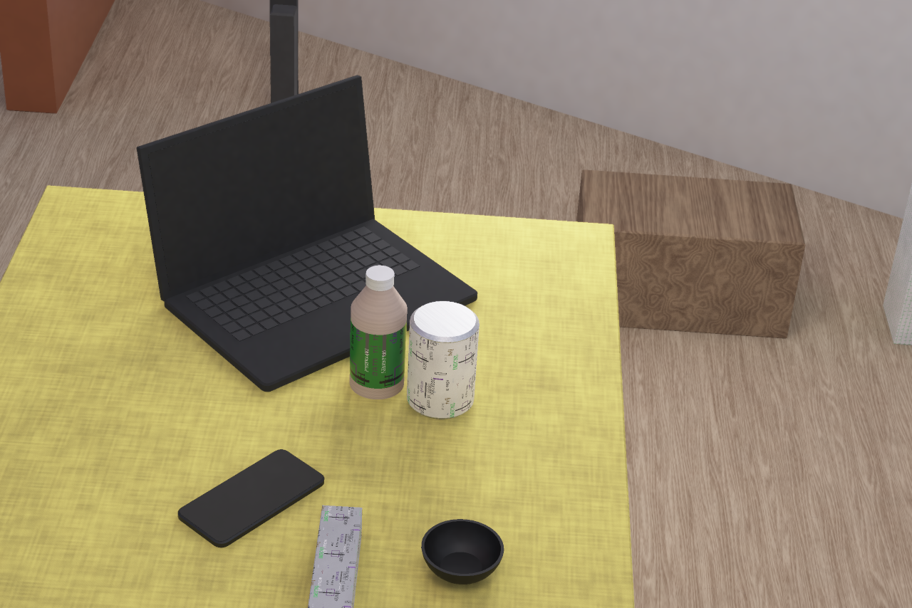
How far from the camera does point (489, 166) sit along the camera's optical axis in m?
4.090

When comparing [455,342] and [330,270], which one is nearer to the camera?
[455,342]

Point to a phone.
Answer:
[250, 498]

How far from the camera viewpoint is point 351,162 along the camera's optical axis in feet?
6.861

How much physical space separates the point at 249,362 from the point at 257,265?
19.5 cm

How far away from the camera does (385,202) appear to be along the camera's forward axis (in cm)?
392.9

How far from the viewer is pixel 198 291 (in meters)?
1.991

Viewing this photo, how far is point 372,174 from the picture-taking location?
4034 mm

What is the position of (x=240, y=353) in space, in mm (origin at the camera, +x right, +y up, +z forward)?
(-241, -55, 1895)

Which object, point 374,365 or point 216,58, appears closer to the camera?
point 374,365

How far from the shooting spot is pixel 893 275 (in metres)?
3.603

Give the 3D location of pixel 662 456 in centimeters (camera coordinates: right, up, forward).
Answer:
(39.3, -28.9, 322.0)

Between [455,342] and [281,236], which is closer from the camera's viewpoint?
[455,342]

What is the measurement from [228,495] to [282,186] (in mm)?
469

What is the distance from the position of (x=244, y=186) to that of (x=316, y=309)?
17.1cm

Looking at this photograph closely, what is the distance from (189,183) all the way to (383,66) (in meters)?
2.604

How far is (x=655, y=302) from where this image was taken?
138.54 inches

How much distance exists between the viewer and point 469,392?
6.006ft

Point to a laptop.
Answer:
[277,233]
